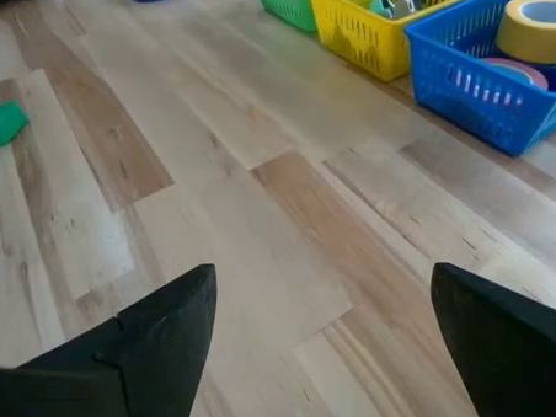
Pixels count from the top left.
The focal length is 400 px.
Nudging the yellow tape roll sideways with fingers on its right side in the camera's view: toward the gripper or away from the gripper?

Toward the gripper

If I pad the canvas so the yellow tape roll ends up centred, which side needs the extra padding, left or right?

Right

